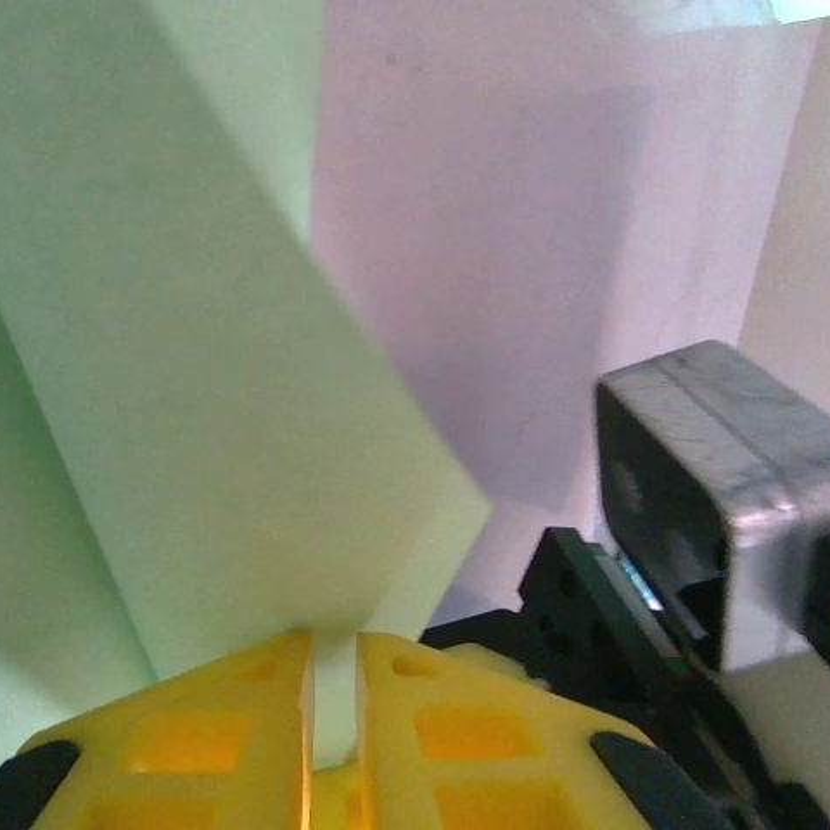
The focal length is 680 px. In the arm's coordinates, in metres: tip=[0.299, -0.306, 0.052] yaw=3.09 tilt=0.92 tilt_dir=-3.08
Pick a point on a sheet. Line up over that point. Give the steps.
Sheet: at (168, 346)
Where the gripper would land: (319, 659)
Offset right in the picture: about -0.010 m
Offset up in the picture: about 0.045 m
Picture right, in the arm's axes = (cos(yaw), sin(yaw)) = (cos(3.09), sin(3.09)) = (-0.999, 0.052)
Picture up, in the arm's axes = (-sin(yaw), cos(yaw)) = (-0.052, -0.999)
Move = offset right * picture right + offset up * picture up = -0.010 * (-0.999, 0.052) + 0.045 * (-0.052, -0.999) = (0.008, -0.045) m
Target = tip + move = (0.299, -0.306) + (0.008, -0.045) = (0.307, -0.351) m
Distance to move = sqrt(0.008^2 + (-0.045)^2) = 0.046 m
Already lined up (within 0.02 m)? 0.046 >= 0.02, so no
